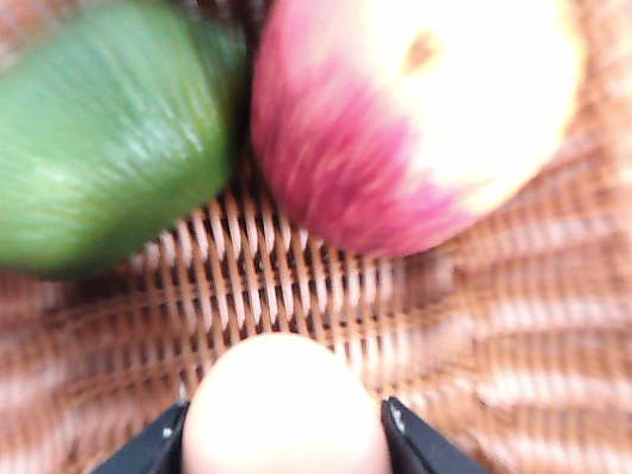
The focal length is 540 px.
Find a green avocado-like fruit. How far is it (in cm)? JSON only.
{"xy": [78, 152], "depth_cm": 11.7}
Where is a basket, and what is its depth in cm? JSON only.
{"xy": [513, 333], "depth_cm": 16.4}
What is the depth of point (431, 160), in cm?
10.9
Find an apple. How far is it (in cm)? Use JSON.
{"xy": [404, 114], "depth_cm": 10.6}
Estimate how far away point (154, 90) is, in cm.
12.0
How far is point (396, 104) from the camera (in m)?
0.11
